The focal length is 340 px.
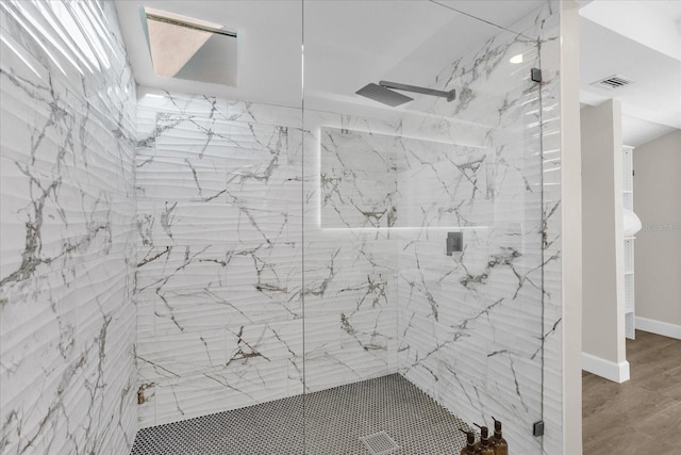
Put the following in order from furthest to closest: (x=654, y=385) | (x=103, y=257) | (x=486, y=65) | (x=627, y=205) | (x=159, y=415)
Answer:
(x=627, y=205) > (x=654, y=385) > (x=159, y=415) > (x=486, y=65) > (x=103, y=257)

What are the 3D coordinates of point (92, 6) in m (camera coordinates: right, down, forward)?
(-0.91, -0.80, 1.24)

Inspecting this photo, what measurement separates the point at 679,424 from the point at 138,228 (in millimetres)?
3559

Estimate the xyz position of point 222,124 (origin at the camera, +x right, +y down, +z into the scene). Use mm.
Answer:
(-761, -668, 2193)

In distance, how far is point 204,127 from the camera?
2195 mm

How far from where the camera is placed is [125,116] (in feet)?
5.93

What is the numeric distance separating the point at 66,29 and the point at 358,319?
146 cm

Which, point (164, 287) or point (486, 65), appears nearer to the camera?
point (486, 65)

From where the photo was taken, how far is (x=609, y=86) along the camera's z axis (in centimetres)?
254

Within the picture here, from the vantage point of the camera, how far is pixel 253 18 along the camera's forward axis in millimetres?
1624

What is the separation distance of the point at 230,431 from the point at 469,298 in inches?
62.5

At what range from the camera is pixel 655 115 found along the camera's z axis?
10.7 feet

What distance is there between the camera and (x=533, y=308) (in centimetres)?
167

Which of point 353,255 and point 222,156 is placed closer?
point 353,255

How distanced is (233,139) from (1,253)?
1617 millimetres

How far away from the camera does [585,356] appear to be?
9.53 ft

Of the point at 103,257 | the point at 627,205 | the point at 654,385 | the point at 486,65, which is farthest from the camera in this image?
the point at 627,205

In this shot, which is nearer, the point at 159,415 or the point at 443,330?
the point at 443,330

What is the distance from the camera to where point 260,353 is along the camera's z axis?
2262 mm

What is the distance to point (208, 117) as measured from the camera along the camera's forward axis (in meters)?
2.19

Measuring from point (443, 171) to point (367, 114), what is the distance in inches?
18.1

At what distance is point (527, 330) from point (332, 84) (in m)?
1.49

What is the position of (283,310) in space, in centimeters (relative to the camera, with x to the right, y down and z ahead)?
(-36, 53, 215)
